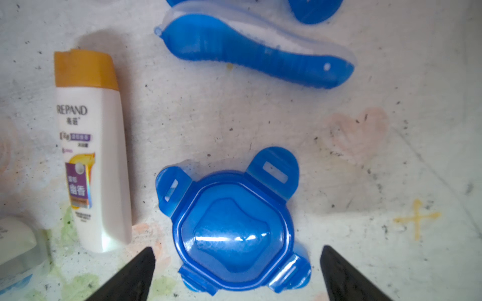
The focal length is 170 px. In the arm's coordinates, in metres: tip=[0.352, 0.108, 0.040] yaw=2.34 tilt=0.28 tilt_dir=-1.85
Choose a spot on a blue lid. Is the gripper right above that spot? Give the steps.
Blue lid: at (232, 224)
Spot straight below the gripper: (242, 227)
Error right in the image ≈ -0.006 m
Error up in the image ≈ 0.002 m
Image right, in the arm's axes = (cos(yaw), sin(yaw)) = (cos(2.34), sin(2.34)) = (-0.696, 0.718)
Image up, in the arm's axes = (-sin(yaw), cos(yaw)) = (-0.718, -0.696)
Move = error right × image right + error up × image up = -0.006 × (-0.696, 0.718) + 0.002 × (-0.718, -0.696) = (0.003, -0.006) m
New position = tip + move = (0.352, 0.108) + (0.003, -0.006) = (0.355, 0.102) m
Length of the move = √(0.003² + (-0.006)²) = 0.007 m
Lined up (within 0.02 m)? 0.007 < 0.02, so yes
